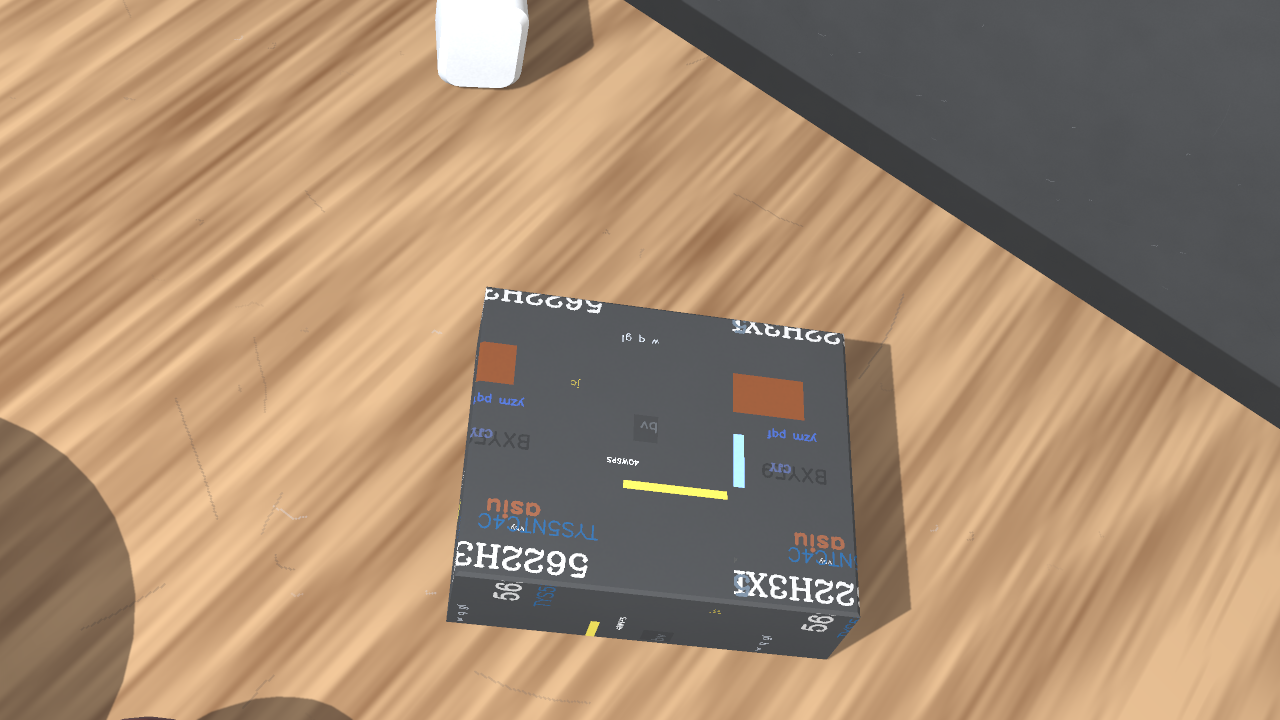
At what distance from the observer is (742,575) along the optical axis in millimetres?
311

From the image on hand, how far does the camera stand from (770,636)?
32.1 centimetres

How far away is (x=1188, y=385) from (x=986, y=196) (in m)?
0.46

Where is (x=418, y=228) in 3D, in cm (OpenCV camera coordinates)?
(-5.8, -3.5, 37.8)

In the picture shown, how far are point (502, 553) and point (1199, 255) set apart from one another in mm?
589

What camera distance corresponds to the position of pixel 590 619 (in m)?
0.32

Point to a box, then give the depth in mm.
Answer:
(656, 479), 319 mm

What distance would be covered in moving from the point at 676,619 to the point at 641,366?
59 millimetres

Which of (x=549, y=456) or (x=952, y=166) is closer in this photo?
(x=549, y=456)

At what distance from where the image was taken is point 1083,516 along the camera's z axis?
0.37m

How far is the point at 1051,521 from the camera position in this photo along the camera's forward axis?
14.37 inches

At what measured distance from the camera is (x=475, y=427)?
1.043 ft

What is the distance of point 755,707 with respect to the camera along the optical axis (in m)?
0.32

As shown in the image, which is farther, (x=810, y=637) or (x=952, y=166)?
(x=952, y=166)

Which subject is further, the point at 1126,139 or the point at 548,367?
the point at 1126,139

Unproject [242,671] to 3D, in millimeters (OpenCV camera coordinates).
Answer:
(-85, 67, 307)

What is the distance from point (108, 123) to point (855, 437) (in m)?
0.21

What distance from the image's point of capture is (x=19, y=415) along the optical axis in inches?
12.94
